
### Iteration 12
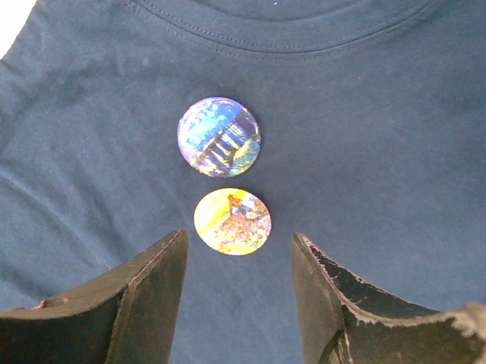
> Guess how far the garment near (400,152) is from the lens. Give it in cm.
Approximately 16.5 cm
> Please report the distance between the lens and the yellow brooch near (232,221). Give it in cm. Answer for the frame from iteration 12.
Approximately 18.7 cm

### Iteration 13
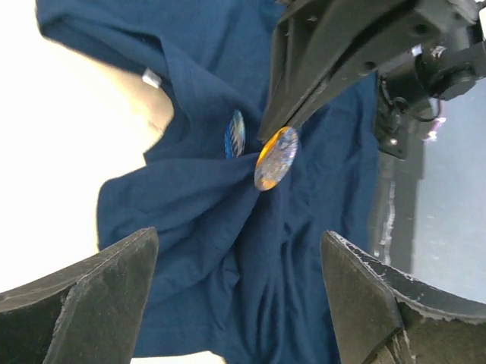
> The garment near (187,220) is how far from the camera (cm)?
Approximately 27.1 cm

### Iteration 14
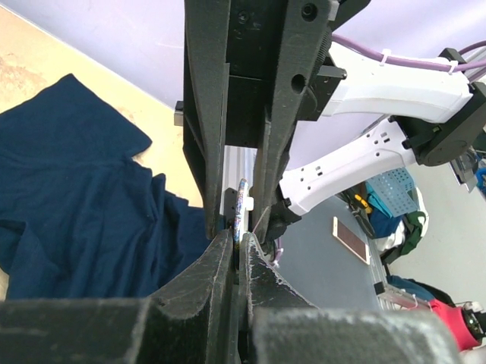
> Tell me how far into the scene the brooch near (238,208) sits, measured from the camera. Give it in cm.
Approximately 14.5 cm
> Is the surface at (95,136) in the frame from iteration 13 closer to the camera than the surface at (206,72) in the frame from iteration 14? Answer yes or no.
No
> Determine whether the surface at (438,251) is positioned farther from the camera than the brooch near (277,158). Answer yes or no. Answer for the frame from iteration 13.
Yes
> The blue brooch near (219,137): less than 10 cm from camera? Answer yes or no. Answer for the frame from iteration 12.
No
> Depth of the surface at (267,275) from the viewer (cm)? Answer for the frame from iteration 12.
Approximately 20.0 cm
